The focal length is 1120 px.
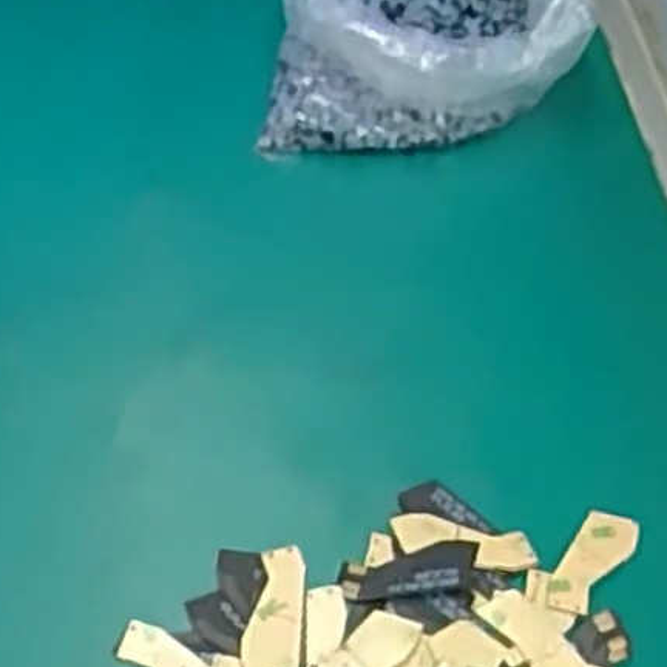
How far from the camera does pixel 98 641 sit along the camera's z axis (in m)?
0.279

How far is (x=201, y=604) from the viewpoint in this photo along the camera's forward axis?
28.5 cm

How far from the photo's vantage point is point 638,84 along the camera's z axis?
44.7 centimetres

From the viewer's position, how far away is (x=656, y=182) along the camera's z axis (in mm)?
405

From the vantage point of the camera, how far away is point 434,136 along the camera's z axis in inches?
15.82

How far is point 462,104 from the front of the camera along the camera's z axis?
0.397 metres

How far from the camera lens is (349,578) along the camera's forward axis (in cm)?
29.2

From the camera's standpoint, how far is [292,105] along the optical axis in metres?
0.395
